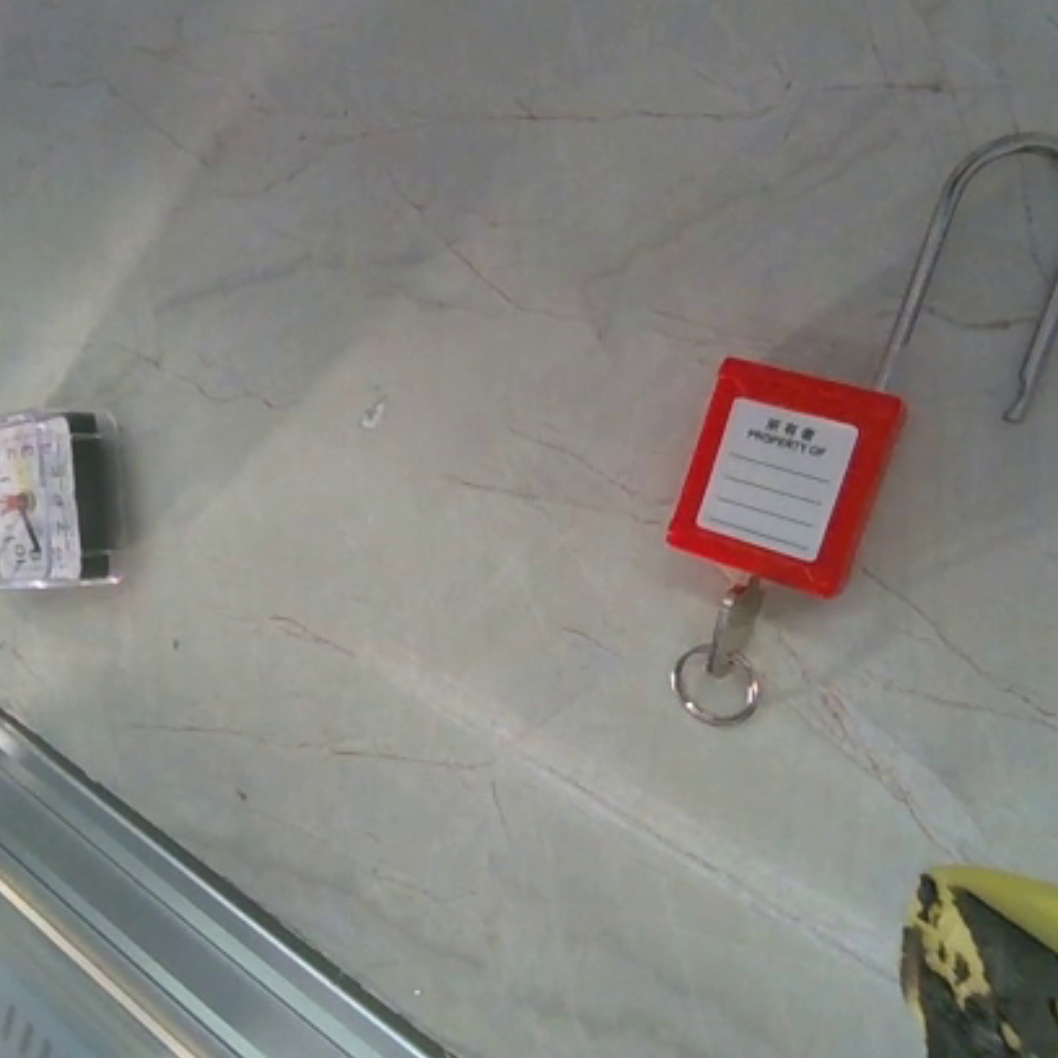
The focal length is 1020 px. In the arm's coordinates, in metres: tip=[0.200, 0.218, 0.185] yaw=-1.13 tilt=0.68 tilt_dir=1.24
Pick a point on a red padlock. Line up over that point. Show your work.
Red padlock: pixel (781, 475)
Where the gripper would land: (768, 679)
Gap right in the picture: about 0.007 m
Gap up in the picture: about 0.048 m
Picture right, in the arm's axes = (cos(yaw), sin(yaw)) = (cos(-1.13), sin(-1.13)) = (0.427, -0.904)
Picture up, in the arm's axes = (-sin(yaw), cos(yaw)) = (0.904, 0.427)
Move = gap right * picture right + gap up * picture up = 0.007 * (0.427, -0.904) + 0.048 * (0.904, 0.427) = (0.046, 0.014) m
Goal = tip + move = (0.200, 0.218) + (0.046, 0.014) = (0.246, 0.232) m
Distance to move = sqrt(0.046^2 + 0.014^2) = 0.048 m
Already lined up (within 0.02 m)? 0.048 >= 0.02, so no
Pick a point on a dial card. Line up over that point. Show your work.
Dial card: pixel (40, 501)
Where the gripper would land: (768, 679)
Gap right in the picture: about -0.228 m
Gap up in the picture: about 0.049 m
Picture right, in the arm's axes = (cos(yaw), sin(yaw)) = (cos(-1.13), sin(-1.13)) = (0.427, -0.904)
Picture up, in the arm's axes = (-sin(yaw), cos(yaw)) = (0.904, 0.427)
Move = gap right * picture right + gap up * picture up = -0.228 * (0.427, -0.904) + 0.049 * (0.904, 0.427) = (-0.053, 0.227) m
Goal = tip + move = (0.200, 0.218) + (-0.053, 0.227) = (0.147, 0.445) m
Distance to move = sqrt((-0.053)^2 + 0.227^2) = 0.233 m
Already lined up (within 0.02 m)? 0.233 >= 0.02, so no
